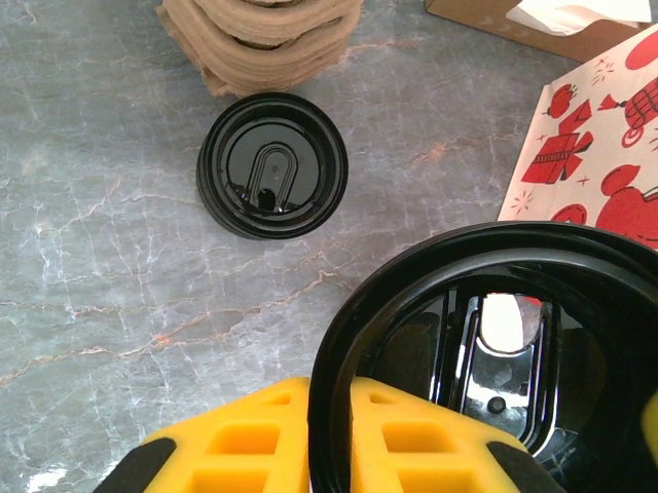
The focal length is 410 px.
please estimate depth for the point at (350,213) About 12.9 in.
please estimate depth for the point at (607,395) About 3.9 in.
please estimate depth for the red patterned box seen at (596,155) About 11.7 in.
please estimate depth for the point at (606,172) About 11.1 in.
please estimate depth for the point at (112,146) About 10.9 in.
